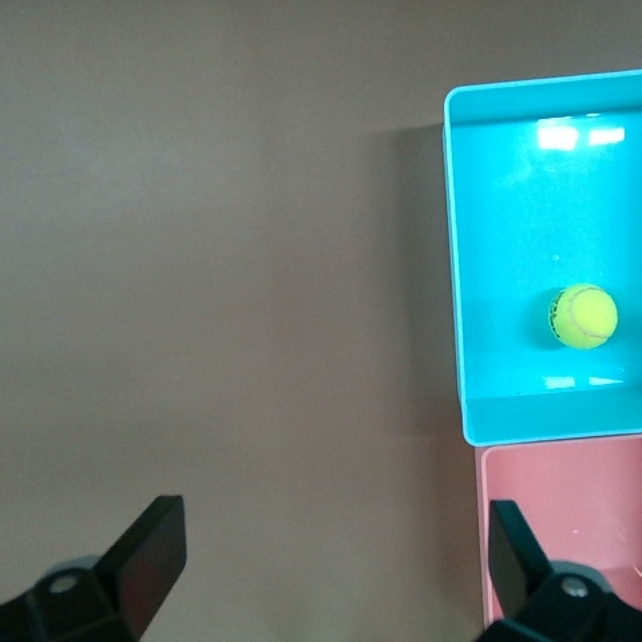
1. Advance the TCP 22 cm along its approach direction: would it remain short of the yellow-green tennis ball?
Yes.
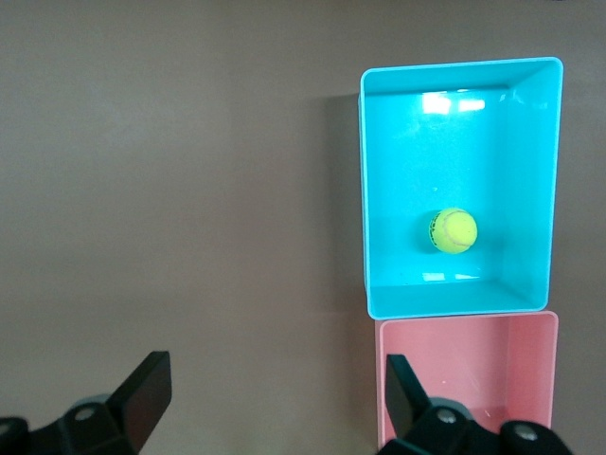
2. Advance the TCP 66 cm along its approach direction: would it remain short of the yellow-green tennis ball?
No.
